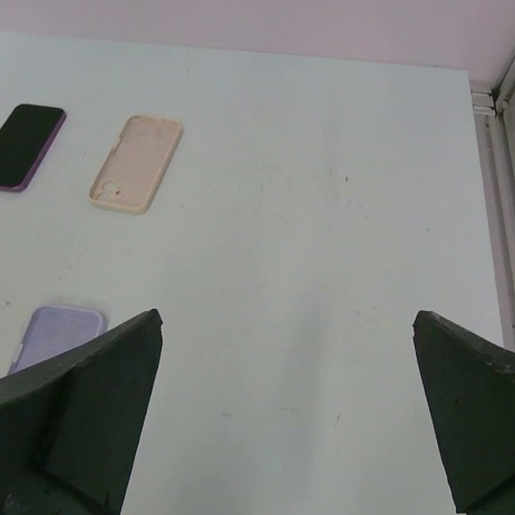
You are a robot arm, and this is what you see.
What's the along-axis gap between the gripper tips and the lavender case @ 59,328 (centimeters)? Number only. 15
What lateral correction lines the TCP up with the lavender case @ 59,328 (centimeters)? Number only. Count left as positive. +24
